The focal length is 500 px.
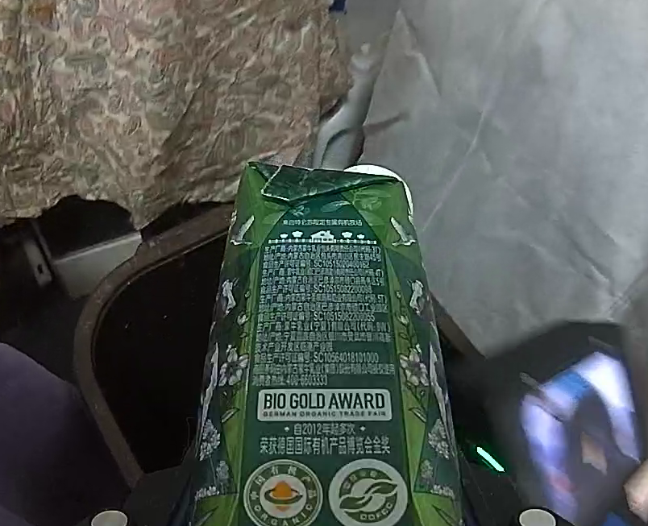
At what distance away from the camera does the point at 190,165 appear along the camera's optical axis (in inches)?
25.50

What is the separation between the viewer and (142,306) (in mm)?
308

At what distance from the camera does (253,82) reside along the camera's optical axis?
2.001ft

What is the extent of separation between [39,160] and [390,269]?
58.1cm

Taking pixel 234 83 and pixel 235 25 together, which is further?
pixel 234 83

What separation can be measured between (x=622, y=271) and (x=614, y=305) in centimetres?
2.9

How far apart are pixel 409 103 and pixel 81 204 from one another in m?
0.55

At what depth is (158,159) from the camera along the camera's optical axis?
0.59 meters

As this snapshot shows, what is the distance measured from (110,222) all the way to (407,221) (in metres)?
0.73

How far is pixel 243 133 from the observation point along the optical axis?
2.186 feet

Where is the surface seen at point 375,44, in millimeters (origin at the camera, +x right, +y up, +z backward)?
(81, 351, -737)

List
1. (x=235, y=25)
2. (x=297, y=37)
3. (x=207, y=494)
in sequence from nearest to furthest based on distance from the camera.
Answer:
1. (x=207, y=494)
2. (x=235, y=25)
3. (x=297, y=37)

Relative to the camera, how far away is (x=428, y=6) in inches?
14.25

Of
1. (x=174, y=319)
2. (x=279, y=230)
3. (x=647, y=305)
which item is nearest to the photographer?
(x=279, y=230)

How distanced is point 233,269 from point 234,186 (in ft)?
2.09

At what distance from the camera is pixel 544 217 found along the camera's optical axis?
0.33 metres

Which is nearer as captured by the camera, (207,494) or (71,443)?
(207,494)

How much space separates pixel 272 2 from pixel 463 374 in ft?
1.79

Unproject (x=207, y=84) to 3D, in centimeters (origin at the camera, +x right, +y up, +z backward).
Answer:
(-14.3, 22.2, -57.2)

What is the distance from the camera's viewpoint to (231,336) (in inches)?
3.63

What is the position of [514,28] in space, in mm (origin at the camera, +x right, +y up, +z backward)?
(126, 159, -288)

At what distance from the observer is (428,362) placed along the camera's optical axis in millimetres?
91
